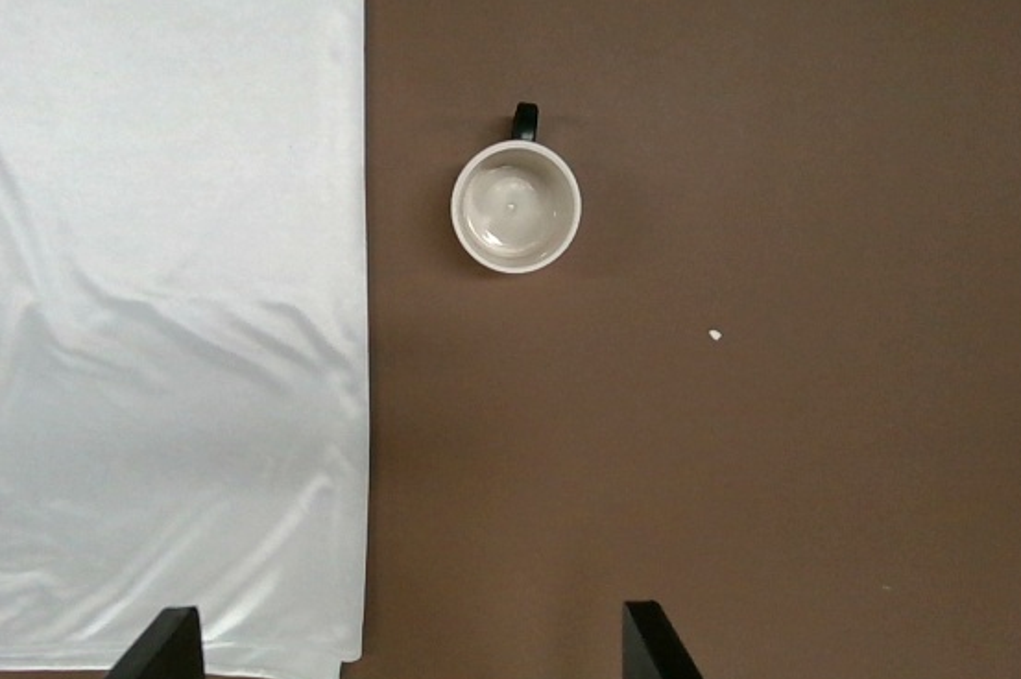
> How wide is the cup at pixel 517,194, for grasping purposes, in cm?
Maybe 10.1 cm.
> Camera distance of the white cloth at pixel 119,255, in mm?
About 621 mm.
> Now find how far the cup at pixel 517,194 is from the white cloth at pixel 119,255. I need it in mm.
Roughly 350 mm.
